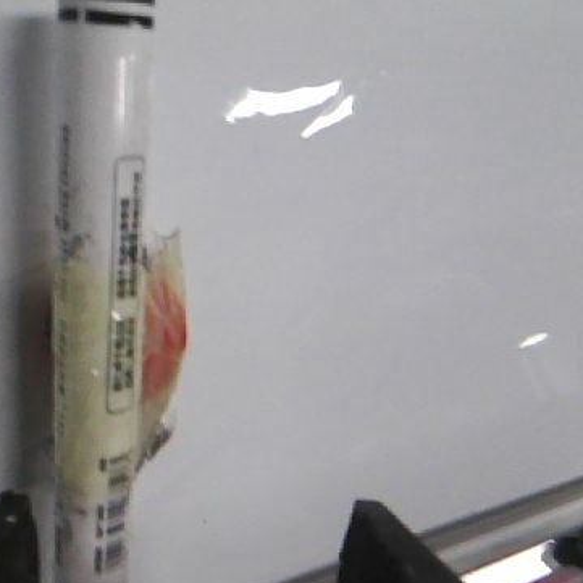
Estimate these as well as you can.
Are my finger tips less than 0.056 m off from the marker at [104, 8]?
no
